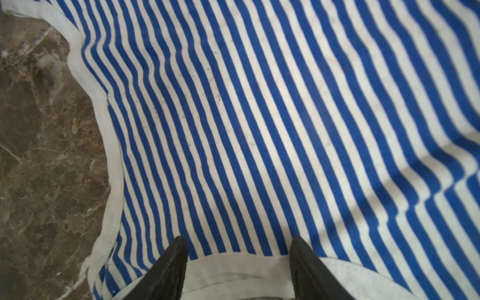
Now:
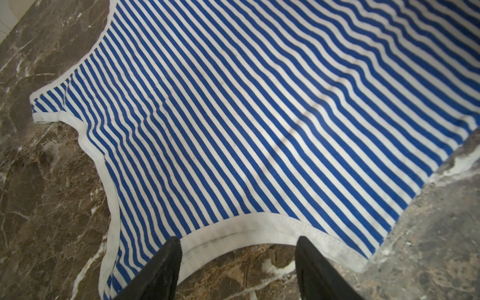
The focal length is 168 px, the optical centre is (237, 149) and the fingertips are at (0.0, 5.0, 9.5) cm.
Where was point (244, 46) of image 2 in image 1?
out of view
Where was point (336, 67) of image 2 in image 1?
out of view
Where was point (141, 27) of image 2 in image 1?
out of view
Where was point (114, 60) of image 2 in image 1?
out of view
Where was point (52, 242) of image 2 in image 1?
[53, 204]
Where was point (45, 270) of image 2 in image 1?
[44, 236]
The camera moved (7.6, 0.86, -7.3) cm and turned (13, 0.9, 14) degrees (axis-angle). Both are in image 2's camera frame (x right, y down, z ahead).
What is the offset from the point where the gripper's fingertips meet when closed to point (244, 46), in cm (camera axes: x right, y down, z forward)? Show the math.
Match in image 1: out of view, so can't triangulate
Estimated depth ≈ 17.5 cm
Right of the camera ≈ 0.6 cm
Down from the camera ≈ -10.1 cm
From the fingertips = (right, down, depth) − fingertips = (0.6, -10.1, 17.5) − (0.0, 5.0, 9.5) = (0.6, -15.1, 8.0) cm
If I closed now, would that point be between the fingertips? no
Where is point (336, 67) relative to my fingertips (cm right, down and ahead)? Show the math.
Match in image 1: out of view, so can't triangulate
Estimated depth ≈ 14.9 cm
Right of the camera ≈ 8.7 cm
Down from the camera ≈ -6.8 cm
From the fingertips = (right, down, depth) − fingertips = (8.7, -6.8, 14.9) − (0.0, 5.0, 9.5) = (8.7, -11.8, 5.4) cm
If I closed now, would that point be between the fingertips? no
